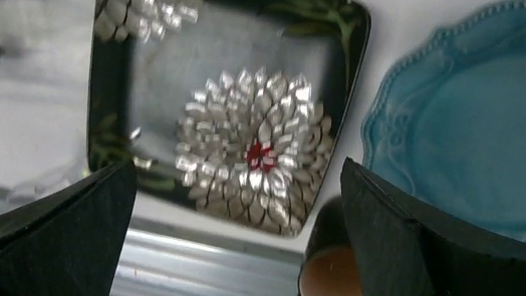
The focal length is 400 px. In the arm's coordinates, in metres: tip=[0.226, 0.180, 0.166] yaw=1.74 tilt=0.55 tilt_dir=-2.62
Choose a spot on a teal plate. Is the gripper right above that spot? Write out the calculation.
Teal plate: at (462, 131)
Spot straight below the gripper: (289, 73)
Gap right in the picture ~ 0.125 m
Gap up in the picture ~ -0.036 m
Picture right, in the arm's axes = (cos(yaw), sin(yaw)) = (cos(1.74), sin(1.74)) = (-0.168, 0.986)
Picture up, in the arm's axes = (-sin(yaw), cos(yaw)) = (-0.986, -0.168)
Move = gap right * picture right + gap up * picture up = 0.125 * (-0.168, 0.986) + (-0.036) * (-0.986, -0.168) = (0.014, 0.129) m
Target = tip + move = (0.226, 0.180) + (0.014, 0.129) = (0.240, 0.309) m
Distance to move = sqrt(0.014**2 + 0.129**2) = 0.130 m
Lined up (within 0.02 m)? 0.130 >= 0.02, so no
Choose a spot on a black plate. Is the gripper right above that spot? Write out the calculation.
Black plate: at (275, 24)
Spot straight below the gripper: (289, 73)
Gap right in the picture ~ -0.010 m
Gap up in the picture ~ 0.035 m
Picture right, in the arm's axes = (cos(yaw), sin(yaw)) = (cos(1.74), sin(1.74)) = (-0.168, 0.986)
Picture up, in the arm's axes = (-sin(yaw), cos(yaw)) = (-0.986, -0.168)
Move = gap right * picture right + gap up * picture up = -0.010 * (-0.168, 0.986) + 0.035 * (-0.986, -0.168) = (-0.033, -0.016) m
Target = tip + move = (0.226, 0.180) + (-0.033, -0.016) = (0.193, 0.164) m
Distance to move = sqrt((-0.033)**2 + (-0.016)**2) = 0.037 m
Lined up (within 0.02 m)? 0.037 >= 0.02, so no
